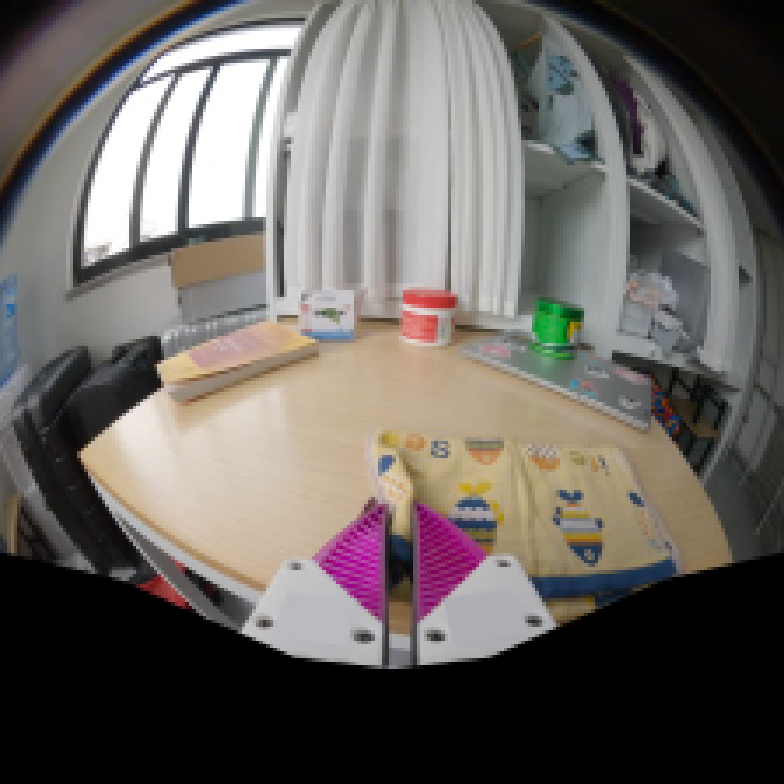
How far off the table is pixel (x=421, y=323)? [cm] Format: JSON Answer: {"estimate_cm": 4}
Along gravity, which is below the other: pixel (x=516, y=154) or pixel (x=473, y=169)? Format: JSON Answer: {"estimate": "pixel (x=473, y=169)"}
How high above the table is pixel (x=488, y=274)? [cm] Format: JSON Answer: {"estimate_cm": 13}
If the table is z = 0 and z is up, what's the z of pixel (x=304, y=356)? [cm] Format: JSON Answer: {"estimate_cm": 0}
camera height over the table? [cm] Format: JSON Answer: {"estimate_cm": 17}
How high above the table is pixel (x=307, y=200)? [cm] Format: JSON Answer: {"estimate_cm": 27}
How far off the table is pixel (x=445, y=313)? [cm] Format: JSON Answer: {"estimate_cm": 6}
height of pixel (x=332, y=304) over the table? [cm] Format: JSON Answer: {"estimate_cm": 6}
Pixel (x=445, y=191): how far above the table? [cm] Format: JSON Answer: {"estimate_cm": 29}
